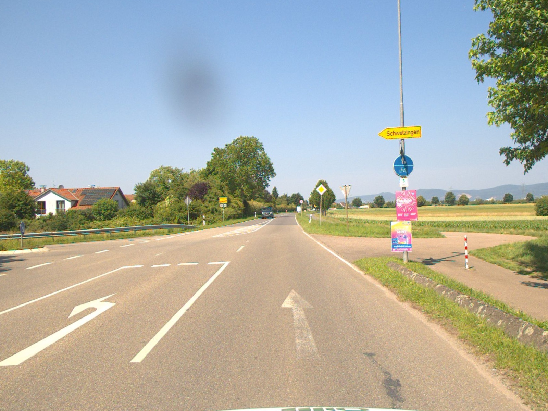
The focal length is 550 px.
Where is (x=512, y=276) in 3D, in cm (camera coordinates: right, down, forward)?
(637, 181, 1451)

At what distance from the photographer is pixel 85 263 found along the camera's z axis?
1838 cm

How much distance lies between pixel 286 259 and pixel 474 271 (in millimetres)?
5329

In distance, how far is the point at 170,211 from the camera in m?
71.6

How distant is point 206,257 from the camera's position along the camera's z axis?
17.5m

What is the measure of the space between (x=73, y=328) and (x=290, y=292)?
3.89 meters

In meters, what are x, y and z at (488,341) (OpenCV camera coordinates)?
(2.33, 1.41, 5.93)

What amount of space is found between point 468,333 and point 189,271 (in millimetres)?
8419

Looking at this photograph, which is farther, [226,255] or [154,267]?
[226,255]

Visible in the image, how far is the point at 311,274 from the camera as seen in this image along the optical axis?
1258 centimetres

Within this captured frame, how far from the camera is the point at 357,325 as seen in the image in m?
7.12

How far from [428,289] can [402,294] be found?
0.47m

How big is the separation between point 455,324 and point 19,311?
261 inches

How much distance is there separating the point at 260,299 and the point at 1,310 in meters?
4.24

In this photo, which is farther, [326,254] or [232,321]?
[326,254]

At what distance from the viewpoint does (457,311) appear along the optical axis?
24.7ft

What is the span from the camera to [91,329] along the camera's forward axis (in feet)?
23.7

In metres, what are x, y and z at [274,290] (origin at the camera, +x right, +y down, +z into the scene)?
(0.00, 1.49, 10.18)

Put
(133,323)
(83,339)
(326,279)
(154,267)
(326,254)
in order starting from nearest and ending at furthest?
(83,339), (133,323), (326,279), (154,267), (326,254)

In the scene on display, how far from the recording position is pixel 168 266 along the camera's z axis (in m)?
15.3

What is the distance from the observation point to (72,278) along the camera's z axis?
44.7 ft

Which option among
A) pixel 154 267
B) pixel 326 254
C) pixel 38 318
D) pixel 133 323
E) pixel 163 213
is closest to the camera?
pixel 133 323

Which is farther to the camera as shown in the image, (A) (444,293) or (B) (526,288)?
(B) (526,288)
